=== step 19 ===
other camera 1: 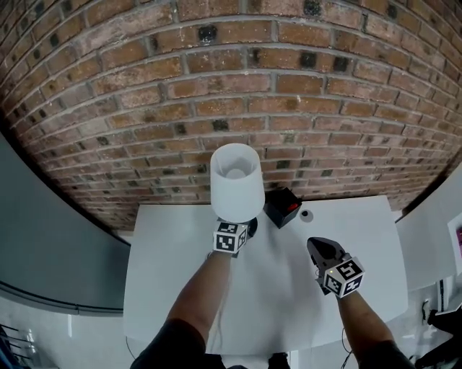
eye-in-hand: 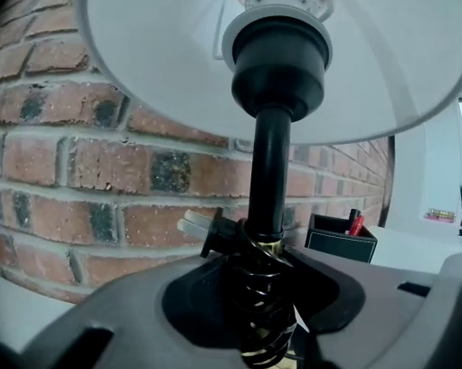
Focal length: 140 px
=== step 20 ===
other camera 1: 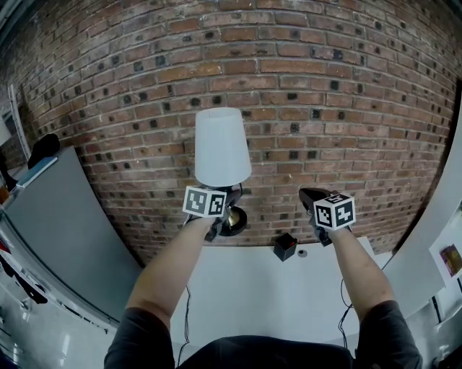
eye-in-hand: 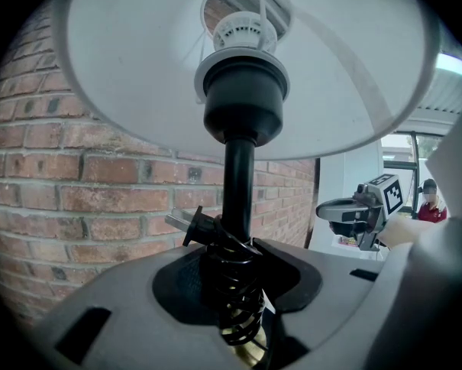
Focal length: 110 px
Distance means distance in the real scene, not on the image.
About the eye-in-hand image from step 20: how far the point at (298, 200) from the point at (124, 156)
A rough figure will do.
roughly 970 millimeters

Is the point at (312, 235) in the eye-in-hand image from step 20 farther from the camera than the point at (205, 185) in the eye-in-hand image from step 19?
yep

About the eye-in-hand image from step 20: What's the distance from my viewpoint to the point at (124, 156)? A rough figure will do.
roughly 172 millimeters

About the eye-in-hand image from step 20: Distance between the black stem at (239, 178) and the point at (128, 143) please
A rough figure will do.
roughly 240 millimeters

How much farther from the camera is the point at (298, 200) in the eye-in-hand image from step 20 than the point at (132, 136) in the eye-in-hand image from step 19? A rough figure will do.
680 millimeters

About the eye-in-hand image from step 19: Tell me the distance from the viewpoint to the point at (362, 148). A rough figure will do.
roughly 346 millimeters

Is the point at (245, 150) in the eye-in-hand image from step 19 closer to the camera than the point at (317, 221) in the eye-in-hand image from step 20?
yep

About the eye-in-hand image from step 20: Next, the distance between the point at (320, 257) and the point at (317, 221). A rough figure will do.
roughly 1387 millimeters

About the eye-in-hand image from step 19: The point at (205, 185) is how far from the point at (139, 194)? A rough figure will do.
roughly 70 millimeters

